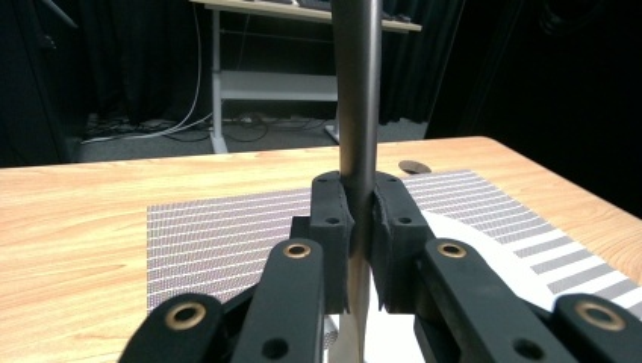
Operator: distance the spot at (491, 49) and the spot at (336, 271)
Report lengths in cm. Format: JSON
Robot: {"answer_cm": 149.5}
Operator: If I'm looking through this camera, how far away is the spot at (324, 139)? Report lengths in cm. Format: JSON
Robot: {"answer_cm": 199.7}
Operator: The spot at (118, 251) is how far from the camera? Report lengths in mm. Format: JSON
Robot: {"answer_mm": 276}
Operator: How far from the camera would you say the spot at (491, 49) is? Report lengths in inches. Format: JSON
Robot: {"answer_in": 51.1}
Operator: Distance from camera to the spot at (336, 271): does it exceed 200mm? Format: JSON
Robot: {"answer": false}
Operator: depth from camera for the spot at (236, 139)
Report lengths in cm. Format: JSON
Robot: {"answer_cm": 181.9}
